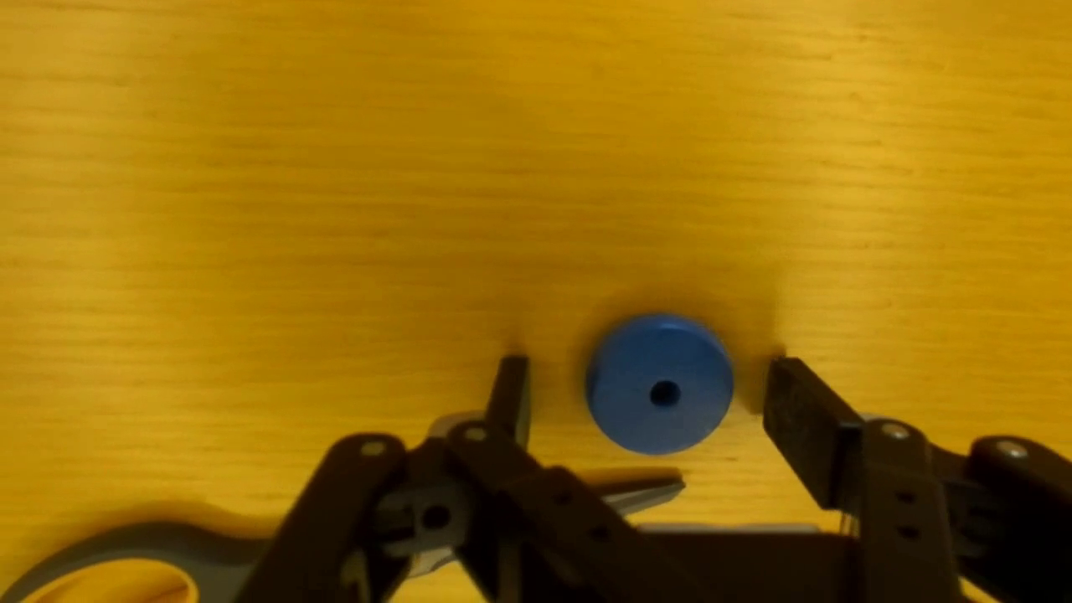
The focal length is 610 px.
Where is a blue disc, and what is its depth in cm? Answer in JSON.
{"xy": [662, 426], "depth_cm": 15.9}
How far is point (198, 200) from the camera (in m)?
0.142
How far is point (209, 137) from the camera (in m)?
0.138
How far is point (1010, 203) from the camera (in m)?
0.155
